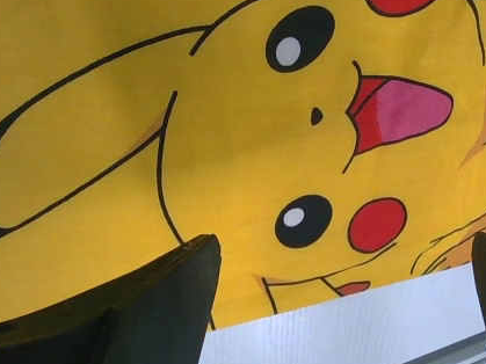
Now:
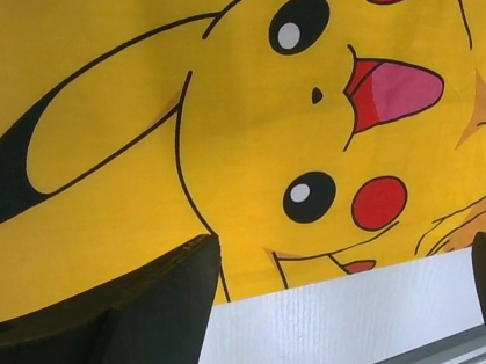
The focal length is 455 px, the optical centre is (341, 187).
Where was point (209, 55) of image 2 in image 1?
[197, 73]
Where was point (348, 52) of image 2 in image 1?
[353, 69]
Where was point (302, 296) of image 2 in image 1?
[291, 319]
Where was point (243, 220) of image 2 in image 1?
[231, 248]
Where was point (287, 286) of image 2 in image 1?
[276, 311]
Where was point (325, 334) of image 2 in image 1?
[314, 355]
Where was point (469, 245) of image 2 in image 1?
[466, 261]
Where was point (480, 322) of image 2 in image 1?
[470, 334]
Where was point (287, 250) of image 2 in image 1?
[277, 276]
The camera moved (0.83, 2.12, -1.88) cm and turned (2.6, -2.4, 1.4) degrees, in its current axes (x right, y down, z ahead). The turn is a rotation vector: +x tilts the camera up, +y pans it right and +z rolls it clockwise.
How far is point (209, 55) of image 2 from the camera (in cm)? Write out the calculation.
Same point in image 1: (197, 73)
Lens distortion: small
Without the rotation = (197, 73) rotated by (-2.6, 2.4, -1.4) degrees = (217, 99)
Parallax in y = 99 - 55 = 44 px
Pixels from centre = 99 - 187 = -88 px
Depth = (focal length * move down - pixels from centre * move ahead) / parallax = (455 * 2.12 - (-88) * (-1.88)) / 44 = (964.6 - 165.44) / 44 = 799.16 / 44 = 18.2 cm
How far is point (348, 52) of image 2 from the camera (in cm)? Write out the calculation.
Same point in image 1: (353, 69)
Lens distortion: small
Without the rotation = (353, 69) rotated by (-2.6, 2.4, -1.4) degrees = (369, 90)
Parallax in y = 90 - 52 = 38 px
Pixels from centre = 90 - 187 = -97 px
Depth = (focal length * move down - pixels from centre * move ahead) / parallax = (455 * 2.12 - (-97) * (-1.88)) / 38 = (964.6 - 182.36) / 38 = 782.24 / 38 = 20.6 cm
